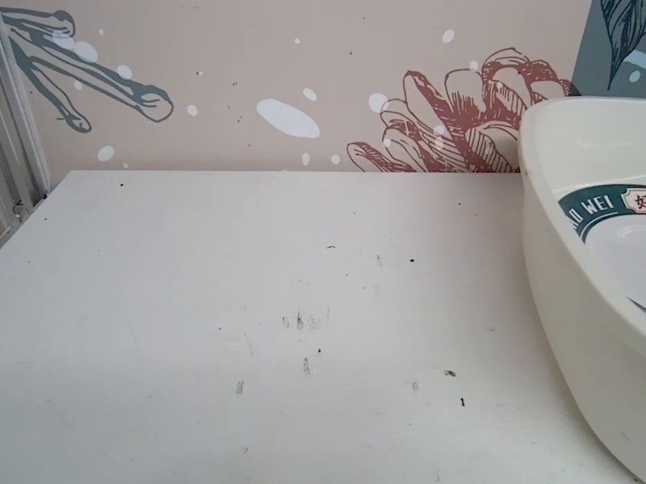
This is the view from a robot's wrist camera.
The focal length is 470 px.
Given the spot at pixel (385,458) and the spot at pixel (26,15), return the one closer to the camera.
spot at pixel (385,458)

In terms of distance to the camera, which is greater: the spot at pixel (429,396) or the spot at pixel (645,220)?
spot at pixel (645,220)

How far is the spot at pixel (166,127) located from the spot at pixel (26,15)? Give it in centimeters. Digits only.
14.2

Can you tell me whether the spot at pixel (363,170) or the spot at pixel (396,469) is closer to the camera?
spot at pixel (396,469)

